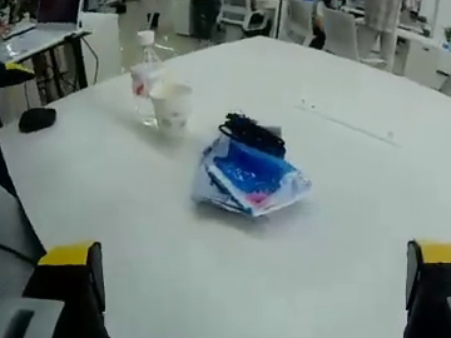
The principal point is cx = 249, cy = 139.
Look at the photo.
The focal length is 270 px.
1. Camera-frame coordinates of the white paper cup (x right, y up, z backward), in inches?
(-5.2, 2.1, -16.1)
